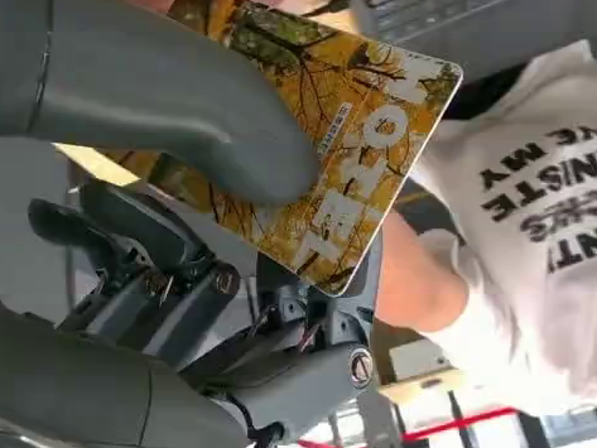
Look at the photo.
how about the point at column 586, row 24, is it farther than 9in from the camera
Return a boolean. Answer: True
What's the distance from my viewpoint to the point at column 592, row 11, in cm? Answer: Roughly 52.8cm.
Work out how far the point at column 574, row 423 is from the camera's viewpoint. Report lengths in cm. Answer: That's 409.7cm.
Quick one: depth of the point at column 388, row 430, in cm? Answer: Roughly 292.6cm from the viewpoint.
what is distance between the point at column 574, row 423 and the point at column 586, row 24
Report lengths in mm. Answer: Close to 4380mm.
